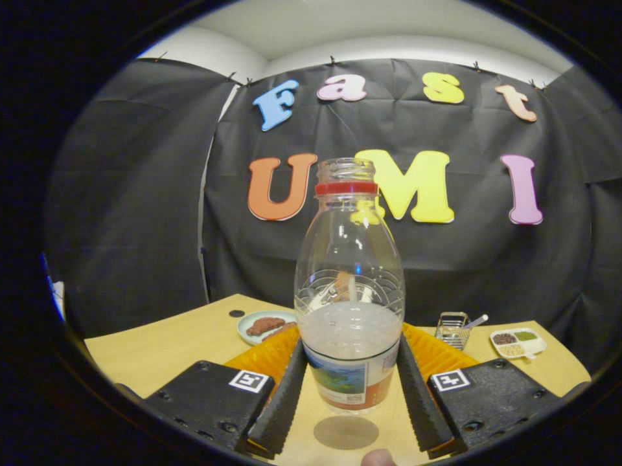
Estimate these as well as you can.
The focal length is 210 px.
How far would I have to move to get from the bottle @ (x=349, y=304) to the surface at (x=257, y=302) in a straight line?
Roughly 0.690 meters.
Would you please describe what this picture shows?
A gripper with black fingers holds an open, clear plastic bottle above a light wooden table, with colourful letters on a black curtain behind it.
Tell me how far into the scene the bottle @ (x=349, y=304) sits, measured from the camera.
Roughly 0.090 meters.
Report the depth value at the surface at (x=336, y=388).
Roughly 0.093 meters.
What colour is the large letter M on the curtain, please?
Yellow
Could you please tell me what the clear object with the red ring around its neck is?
A plastic bottle
